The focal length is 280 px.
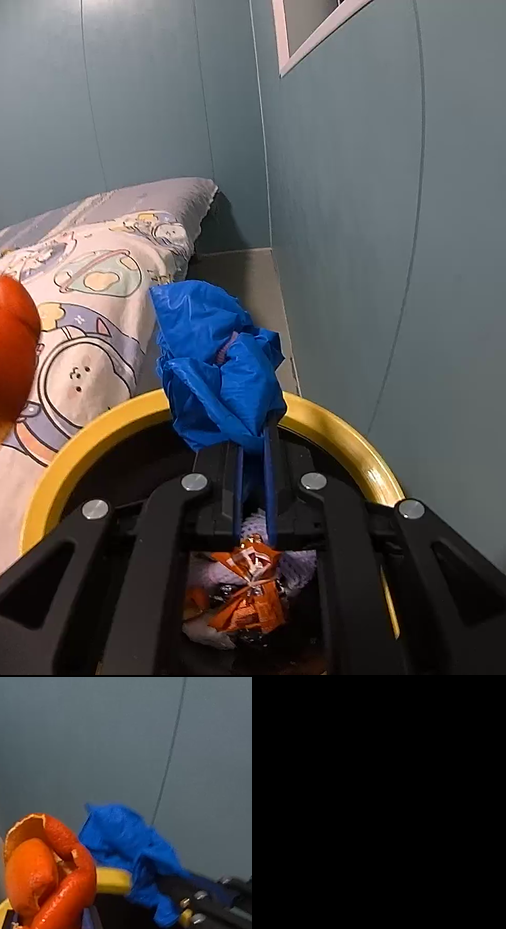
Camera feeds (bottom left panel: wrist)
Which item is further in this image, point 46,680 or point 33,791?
point 33,791

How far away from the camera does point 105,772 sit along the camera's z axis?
441 mm

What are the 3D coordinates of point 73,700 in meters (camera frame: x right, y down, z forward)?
(-0.081, -0.177, 0.459)

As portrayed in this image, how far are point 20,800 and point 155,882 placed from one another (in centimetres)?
68.1

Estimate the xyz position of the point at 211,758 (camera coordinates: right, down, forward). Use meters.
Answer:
(0.093, -0.048, 0.292)

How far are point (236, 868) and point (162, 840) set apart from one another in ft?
0.448

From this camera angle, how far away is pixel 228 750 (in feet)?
0.897

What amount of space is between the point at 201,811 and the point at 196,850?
0.049m

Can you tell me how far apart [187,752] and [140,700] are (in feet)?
0.302

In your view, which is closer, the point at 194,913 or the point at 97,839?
the point at 194,913

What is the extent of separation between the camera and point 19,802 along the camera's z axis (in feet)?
2.628

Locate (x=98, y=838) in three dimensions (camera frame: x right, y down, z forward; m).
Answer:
(-0.020, 0.026, 0.203)

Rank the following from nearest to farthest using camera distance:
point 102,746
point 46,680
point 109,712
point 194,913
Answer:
1. point 194,913
2. point 109,712
3. point 102,746
4. point 46,680

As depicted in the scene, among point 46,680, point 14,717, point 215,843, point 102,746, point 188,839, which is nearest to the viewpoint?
point 215,843

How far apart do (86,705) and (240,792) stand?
0.277 metres

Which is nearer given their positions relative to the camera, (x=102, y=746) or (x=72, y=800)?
(x=102, y=746)

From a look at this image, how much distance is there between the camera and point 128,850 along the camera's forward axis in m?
0.193

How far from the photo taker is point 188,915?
157 mm

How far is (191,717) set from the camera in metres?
0.298

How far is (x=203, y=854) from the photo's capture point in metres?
0.327

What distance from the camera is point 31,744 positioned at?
638 mm

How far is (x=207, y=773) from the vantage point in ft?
0.989

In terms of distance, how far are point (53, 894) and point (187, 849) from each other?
26.0 centimetres
